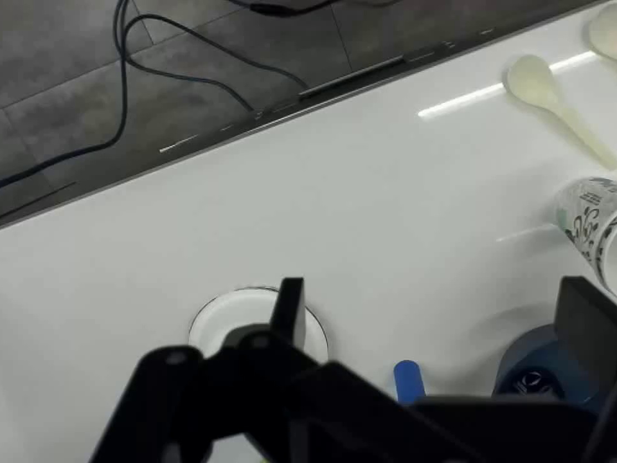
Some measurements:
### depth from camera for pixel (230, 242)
19.3 inches.

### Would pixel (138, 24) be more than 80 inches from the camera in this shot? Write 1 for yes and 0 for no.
0

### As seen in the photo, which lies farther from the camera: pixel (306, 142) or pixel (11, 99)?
Pixel (11, 99).

